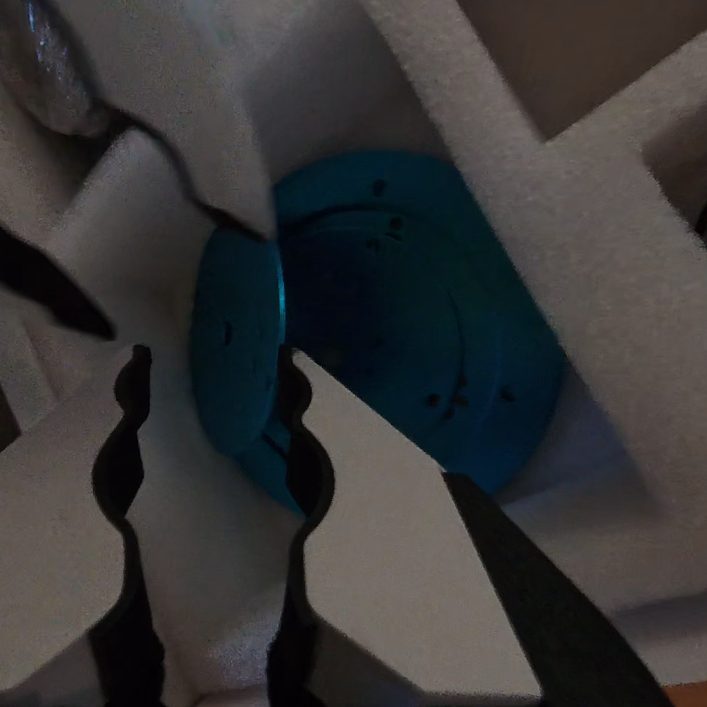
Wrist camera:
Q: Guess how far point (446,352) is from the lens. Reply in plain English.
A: The depth of point (446,352) is 18.2 centimetres.
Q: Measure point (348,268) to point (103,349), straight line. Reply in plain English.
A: The 3D distance between point (348,268) and point (103,349) comes to 8.2 centimetres.
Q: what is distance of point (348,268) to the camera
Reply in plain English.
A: The scene depth at point (348,268) is 19.0 centimetres.
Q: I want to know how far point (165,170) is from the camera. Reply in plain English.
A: The image puts point (165,170) at a depth of 15.3 centimetres.
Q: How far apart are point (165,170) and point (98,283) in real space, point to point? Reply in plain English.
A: The straight-line distance between point (165,170) and point (98,283) is 4.4 centimetres.
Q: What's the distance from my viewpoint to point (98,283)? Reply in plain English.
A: Along the camera's viewing axis, point (98,283) is 17.2 centimetres out.
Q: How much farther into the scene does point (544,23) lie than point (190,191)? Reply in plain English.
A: How much farther point (544,23) is than point (190,191) from the camera: 6.0 centimetres.
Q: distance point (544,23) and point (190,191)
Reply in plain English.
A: Going straight from point (544,23) to point (190,191) covers 10.9 centimetres.
